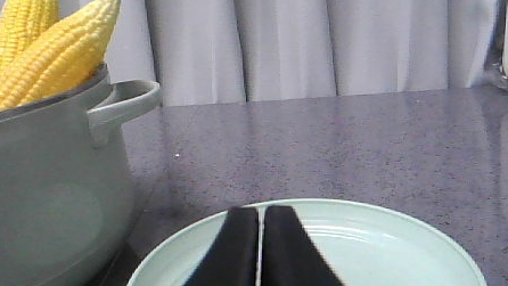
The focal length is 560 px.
Please estimate how far the pale green plate near (399,272) lies ahead of the gripper tips along its pointing axis. No need to be exact.
Answer: 18 centimetres
Is the gripper more to the left than the pale green plate near (399,272) is? Return a boolean.
Answer: true
